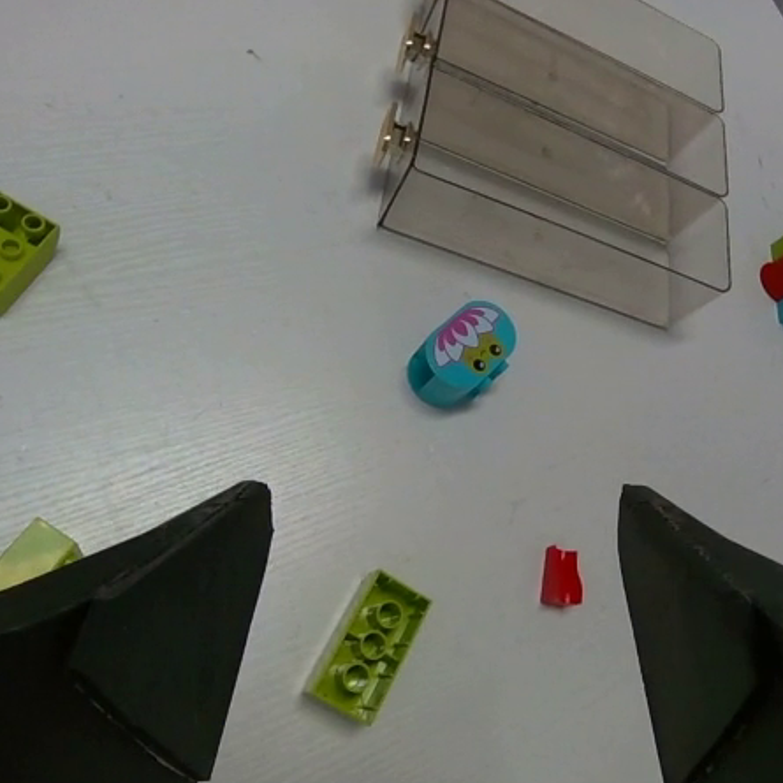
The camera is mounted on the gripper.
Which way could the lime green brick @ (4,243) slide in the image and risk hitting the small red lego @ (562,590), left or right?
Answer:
Right.
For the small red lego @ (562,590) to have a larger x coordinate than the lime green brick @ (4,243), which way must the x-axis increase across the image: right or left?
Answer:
Right.
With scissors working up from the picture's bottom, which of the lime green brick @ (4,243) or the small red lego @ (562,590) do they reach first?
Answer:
The small red lego.
